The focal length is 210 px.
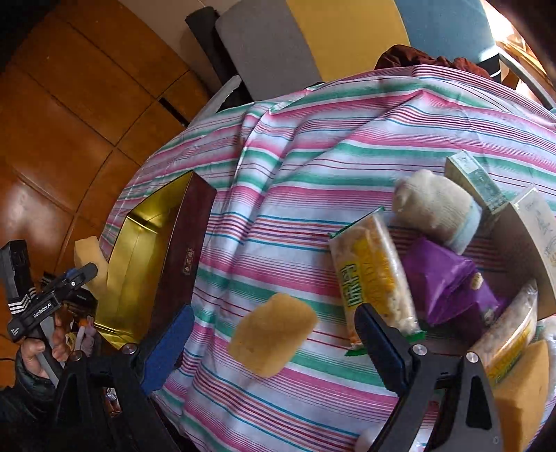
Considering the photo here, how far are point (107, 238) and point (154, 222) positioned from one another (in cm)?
43.0

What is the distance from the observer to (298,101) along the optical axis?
29.9 centimetres

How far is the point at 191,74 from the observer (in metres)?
1.012

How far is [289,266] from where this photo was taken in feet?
0.663

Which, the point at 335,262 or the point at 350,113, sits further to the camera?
the point at 350,113

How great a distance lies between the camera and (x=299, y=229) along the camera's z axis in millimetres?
213

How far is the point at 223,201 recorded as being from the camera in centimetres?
29.8

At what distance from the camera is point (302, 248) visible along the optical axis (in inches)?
8.01

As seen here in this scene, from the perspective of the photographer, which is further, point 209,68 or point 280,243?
point 209,68

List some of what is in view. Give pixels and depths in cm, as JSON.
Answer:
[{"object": "striped table", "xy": [312, 156], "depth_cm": 24.8}]

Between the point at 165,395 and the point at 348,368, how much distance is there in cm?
24.0

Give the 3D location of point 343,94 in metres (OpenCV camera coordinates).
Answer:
(0.106, -0.225, 0.253)

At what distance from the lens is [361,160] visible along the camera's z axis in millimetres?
214

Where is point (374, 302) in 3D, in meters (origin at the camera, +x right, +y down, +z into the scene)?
(0.069, 0.040, 0.130)

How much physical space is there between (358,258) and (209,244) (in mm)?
191

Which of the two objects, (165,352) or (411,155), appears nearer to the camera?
(165,352)

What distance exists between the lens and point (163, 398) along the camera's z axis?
20.3cm
